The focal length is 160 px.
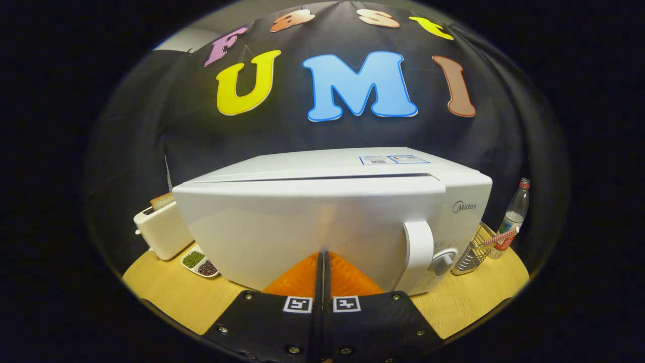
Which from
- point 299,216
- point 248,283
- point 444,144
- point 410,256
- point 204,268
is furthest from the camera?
point 444,144

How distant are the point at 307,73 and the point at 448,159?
1.897 ft

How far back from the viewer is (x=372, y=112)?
0.442m

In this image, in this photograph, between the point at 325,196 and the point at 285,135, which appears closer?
the point at 325,196

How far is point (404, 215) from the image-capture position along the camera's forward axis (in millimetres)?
113

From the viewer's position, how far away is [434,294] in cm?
18.0

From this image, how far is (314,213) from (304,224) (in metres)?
0.015

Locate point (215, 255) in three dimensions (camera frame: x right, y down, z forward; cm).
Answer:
(-17.0, 11.9, 18.9)

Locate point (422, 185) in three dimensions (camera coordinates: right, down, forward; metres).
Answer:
(0.070, -0.002, 0.107)

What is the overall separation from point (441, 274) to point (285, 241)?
17.9 cm

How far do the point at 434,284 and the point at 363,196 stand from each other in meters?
0.210

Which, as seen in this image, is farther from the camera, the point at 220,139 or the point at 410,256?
the point at 220,139

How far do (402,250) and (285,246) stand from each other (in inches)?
4.25

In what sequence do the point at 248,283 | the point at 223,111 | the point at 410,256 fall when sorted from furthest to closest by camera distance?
the point at 223,111, the point at 248,283, the point at 410,256

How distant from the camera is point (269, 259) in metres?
0.158

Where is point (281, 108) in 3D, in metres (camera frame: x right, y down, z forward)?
(-0.151, -0.305, 0.479)

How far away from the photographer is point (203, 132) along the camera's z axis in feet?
1.699

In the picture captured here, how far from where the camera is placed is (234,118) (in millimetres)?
500

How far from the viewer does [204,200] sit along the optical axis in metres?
0.140

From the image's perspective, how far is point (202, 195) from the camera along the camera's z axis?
0.137 metres

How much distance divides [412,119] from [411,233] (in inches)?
18.53

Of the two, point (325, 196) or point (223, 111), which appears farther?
point (223, 111)

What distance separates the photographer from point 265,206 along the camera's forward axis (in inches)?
4.97
